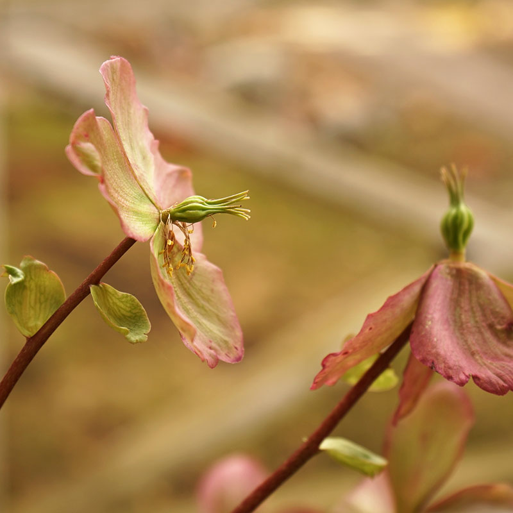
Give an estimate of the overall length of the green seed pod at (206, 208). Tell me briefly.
close to 1.8 cm

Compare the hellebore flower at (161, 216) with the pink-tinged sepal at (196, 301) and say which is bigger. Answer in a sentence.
It's the hellebore flower.

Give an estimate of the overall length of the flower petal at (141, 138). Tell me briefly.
About 3.3 cm.

